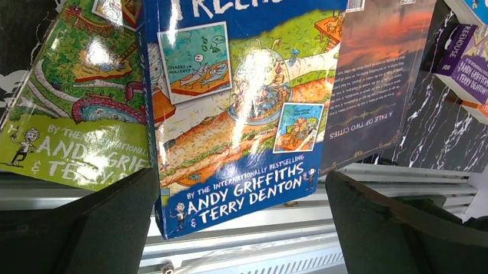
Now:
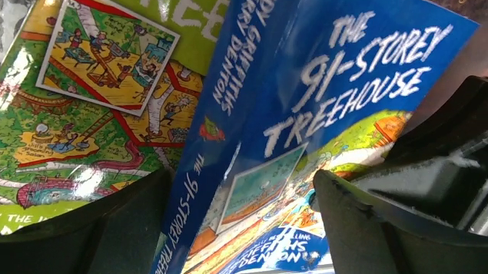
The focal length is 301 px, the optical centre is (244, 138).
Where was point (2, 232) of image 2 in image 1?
[58, 146]
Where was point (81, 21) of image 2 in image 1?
out of view
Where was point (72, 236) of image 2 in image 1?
on the gripper
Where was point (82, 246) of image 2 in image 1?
on the gripper
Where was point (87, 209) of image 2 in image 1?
on the gripper
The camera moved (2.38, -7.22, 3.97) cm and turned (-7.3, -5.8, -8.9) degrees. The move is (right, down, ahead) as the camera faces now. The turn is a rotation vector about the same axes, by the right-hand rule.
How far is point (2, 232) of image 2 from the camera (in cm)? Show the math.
Same point in image 1: (58, 146)
Lens distortion: small
Corrected for the turn = (58, 146) rotated by (7.3, 5.8, 8.9) degrees = (100, 83)
Shift in y = 83 − 232 = -149 px
Pixels from centre = 83 − 138 = -55 px
Depth = (focal length × move down − pixels from centre × move ahead) ÷ shift = (301 × (-7.22) − (-55) × 3.97) ÷ (-149) = (-2173.22 − (-218.35)) ÷ (-149) = -1954.87 ÷ (-149) = 13.1 cm
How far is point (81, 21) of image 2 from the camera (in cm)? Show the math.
Same point in image 1: out of view, so can't triangulate
Depth ≈ 9.8 cm
